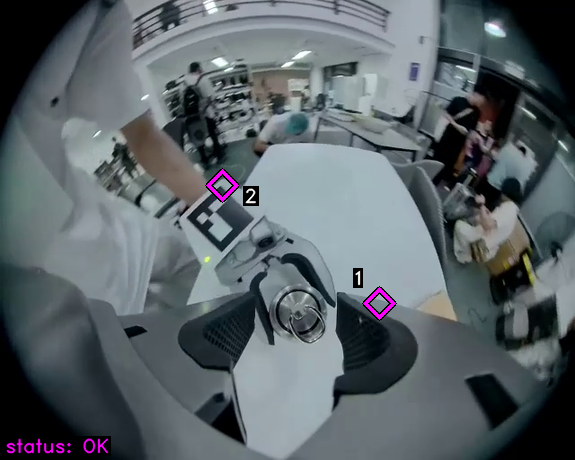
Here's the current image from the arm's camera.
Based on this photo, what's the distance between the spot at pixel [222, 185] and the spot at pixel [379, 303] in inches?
6.7 in.
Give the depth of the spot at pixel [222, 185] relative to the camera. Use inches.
5.4 in.
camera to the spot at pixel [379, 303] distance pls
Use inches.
2.0 in.
